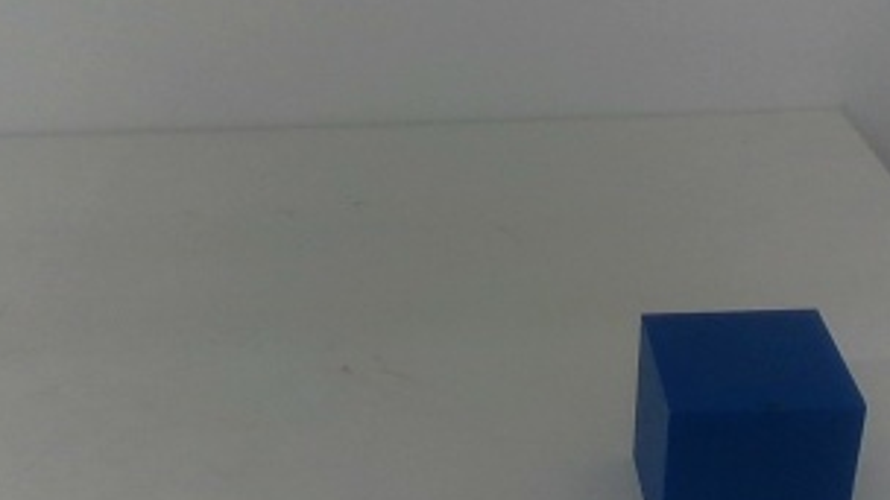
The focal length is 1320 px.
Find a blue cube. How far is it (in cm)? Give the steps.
Pixel: (753, 407)
Endpoints: (636, 435), (862, 435)
Size in pixels = 862 - 636 = 226 px
True size: about 6.3 cm
Depth = focal length * true size / size in pixels = 1320 * 6.3 / 226 = 36.8 cm
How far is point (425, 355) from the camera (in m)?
0.46
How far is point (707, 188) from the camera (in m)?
0.57
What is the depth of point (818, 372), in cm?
35.4
